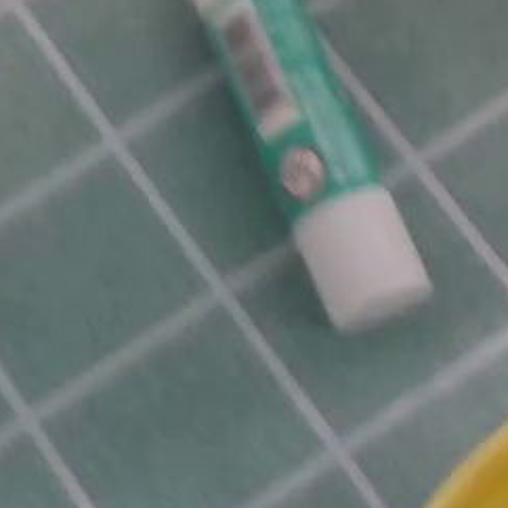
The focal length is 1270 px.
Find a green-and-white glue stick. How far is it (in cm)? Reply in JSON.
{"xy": [307, 124], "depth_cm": 27.0}
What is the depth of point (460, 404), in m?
0.269
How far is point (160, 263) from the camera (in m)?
0.284
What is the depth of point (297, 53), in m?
0.275
